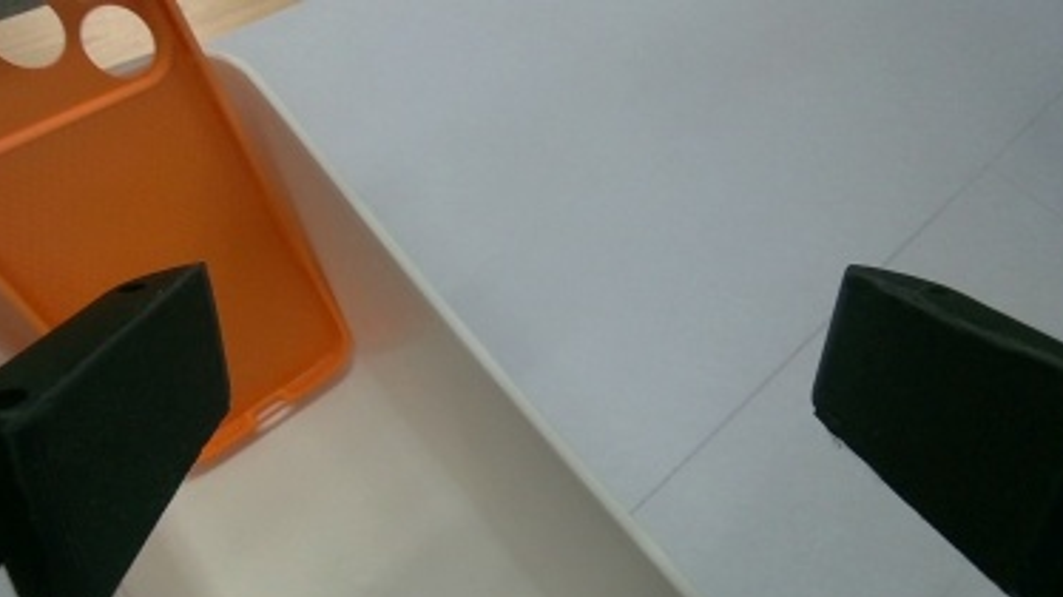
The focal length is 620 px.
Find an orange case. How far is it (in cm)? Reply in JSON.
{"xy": [92, 186], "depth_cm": 16.3}
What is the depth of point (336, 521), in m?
0.203
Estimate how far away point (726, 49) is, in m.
0.342
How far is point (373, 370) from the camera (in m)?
0.222
